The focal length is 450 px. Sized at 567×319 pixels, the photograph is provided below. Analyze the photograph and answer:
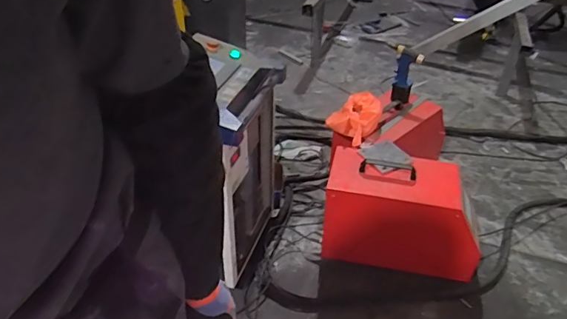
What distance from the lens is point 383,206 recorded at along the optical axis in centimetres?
140.5

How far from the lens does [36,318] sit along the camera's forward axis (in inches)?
13.52

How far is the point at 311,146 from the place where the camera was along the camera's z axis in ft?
6.907

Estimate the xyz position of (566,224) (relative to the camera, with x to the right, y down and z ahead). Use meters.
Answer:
(1.177, 0.270, 1.756)

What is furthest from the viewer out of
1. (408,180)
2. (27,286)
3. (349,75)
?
(349,75)

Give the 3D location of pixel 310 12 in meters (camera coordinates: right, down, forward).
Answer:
(0.150, -0.781, 2.403)

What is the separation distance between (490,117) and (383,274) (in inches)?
53.49

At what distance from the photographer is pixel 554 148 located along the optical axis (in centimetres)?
213.6

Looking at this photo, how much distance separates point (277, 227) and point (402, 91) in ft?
2.401

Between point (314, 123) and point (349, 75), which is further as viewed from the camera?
point (349, 75)

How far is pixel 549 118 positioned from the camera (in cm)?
235.9

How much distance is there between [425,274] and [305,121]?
0.999m

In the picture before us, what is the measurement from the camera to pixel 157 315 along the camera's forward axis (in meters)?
0.475

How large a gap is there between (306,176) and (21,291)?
1668 millimetres

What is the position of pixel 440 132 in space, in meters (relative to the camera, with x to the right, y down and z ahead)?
(0.778, -0.136, 2.157)

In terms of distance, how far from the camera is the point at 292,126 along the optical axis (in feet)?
7.361

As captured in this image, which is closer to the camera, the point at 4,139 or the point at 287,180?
the point at 4,139

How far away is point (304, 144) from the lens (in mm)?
2159

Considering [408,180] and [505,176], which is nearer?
[408,180]

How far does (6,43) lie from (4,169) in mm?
63

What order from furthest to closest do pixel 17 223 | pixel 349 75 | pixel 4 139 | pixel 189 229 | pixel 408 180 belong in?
pixel 349 75 → pixel 408 180 → pixel 189 229 → pixel 17 223 → pixel 4 139

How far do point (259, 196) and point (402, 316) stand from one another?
639mm

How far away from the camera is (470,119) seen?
2441 mm
